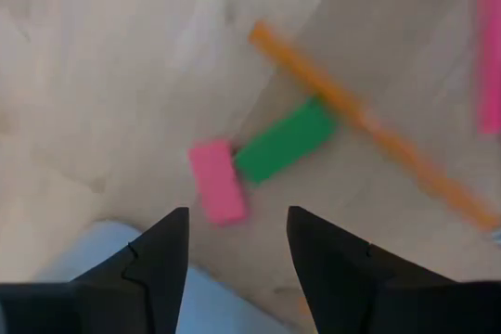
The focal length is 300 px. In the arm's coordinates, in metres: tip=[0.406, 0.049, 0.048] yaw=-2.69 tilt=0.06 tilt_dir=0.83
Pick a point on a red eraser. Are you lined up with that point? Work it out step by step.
Red eraser: pixel (211, 156)
Spot straight below the gripper: (237, 173)
Gap right in the picture ≈ -0.014 m
Gap up in the picture ≈ 0.009 m
Picture right, in the arm's axes = (cos(yaw), sin(yaw)) = (cos(-2.69), sin(-2.69)) = (-0.900, -0.436)
Picture up, in the arm's axes = (-sin(yaw), cos(yaw)) = (0.436, -0.900)
Move = gap right × picture right + gap up × picture up = -0.014 × (-0.900, -0.436) + 0.009 × (0.436, -0.900) = (0.017, -0.002) m
Target = tip + move = (0.406, 0.049) + (0.017, -0.002) = (0.423, 0.047) m
Length of the move = √(0.017² + (-0.002)²) = 0.017 m
Lined up (within 0.02 m)? 0.017 < 0.02, so yes
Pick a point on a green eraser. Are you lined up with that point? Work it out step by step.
Green eraser: pixel (290, 139)
Spot straight below the gripper: (237, 173)
Gap right in the picture ≈ 0.025 m
Gap up in the picture ≈ 0.019 m
Picture right, in the arm's axes = (cos(yaw), sin(yaw)) = (cos(-2.69), sin(-2.69)) = (-0.900, -0.436)
Picture up, in the arm's axes = (-sin(yaw), cos(yaw)) = (0.436, -0.900)
Move = gap right × picture right + gap up × picture up = 0.025 × (-0.900, -0.436) + 0.019 × (0.436, -0.900) = (-0.014, -0.028) m
Target = tip + move = (0.406, 0.049) + (-0.014, -0.028) = (0.392, 0.021) m
Length of the move = √((-0.014)² + (-0.028)²) = 0.031 m
Lined up (within 0.02 m)? 0.031 ≥ 0.02, so no
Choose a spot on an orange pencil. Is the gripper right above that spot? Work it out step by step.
Orange pencil: pixel (443, 186)
Spot straight below the gripper: (237, 173)
Gap right in the picture ≈ 0.105 m
Gap up in the picture ≈ -0.005 m
Picture right, in the arm's axes = (cos(yaw), sin(yaw)) = (cos(-2.69), sin(-2.69)) = (-0.900, -0.436)
Picture up, in the arm's axes = (-sin(yaw), cos(yaw)) = (0.436, -0.900)
Move = gap right × picture right + gap up × picture up = 0.105 × (-0.900, -0.436) + (-0.005) × (0.436, -0.900) = (-0.097, -0.041) m
Target = tip + move = (0.406, 0.049) + (-0.097, -0.041) = (0.309, 0.008) m
Length of the move = √((-0.097)² + (-0.041)²) = 0.105 m
Lined up (within 0.02 m)? 0.105 ≥ 0.02, so no
